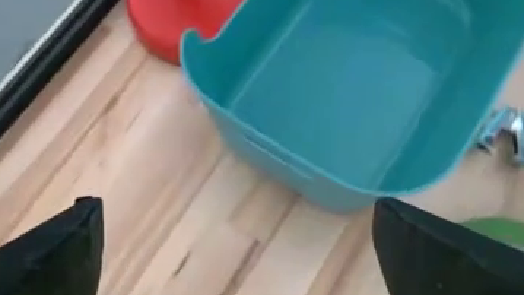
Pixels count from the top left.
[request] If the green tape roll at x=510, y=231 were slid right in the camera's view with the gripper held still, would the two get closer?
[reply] no
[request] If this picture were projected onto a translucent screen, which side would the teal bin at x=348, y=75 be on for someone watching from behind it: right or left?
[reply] left
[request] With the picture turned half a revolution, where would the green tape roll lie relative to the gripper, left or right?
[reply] left
